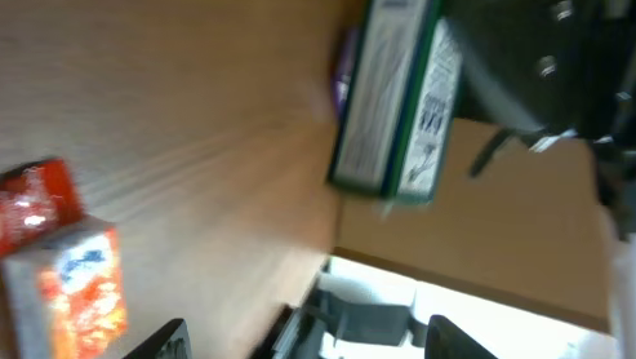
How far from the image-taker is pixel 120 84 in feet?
0.814

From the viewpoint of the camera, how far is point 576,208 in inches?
32.27

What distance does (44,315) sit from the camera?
193mm

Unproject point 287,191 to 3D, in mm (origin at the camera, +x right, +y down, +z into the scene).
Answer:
(-43, 17, 576)

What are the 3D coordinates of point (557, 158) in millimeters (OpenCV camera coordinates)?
(463, -41, 814)

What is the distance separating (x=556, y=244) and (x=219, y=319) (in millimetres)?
711

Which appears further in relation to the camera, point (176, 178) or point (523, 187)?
point (523, 187)

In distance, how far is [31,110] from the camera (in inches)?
7.71

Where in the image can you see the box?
(394, 87)

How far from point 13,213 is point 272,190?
34.5cm

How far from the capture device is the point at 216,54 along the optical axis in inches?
13.46

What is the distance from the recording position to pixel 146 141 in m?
0.278

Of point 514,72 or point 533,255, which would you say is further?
point 533,255

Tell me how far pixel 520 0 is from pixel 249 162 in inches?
12.78

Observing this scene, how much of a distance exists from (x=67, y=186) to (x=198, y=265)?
0.585ft

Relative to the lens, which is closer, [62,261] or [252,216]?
[62,261]

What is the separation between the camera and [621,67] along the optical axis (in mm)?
180

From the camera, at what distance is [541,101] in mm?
170
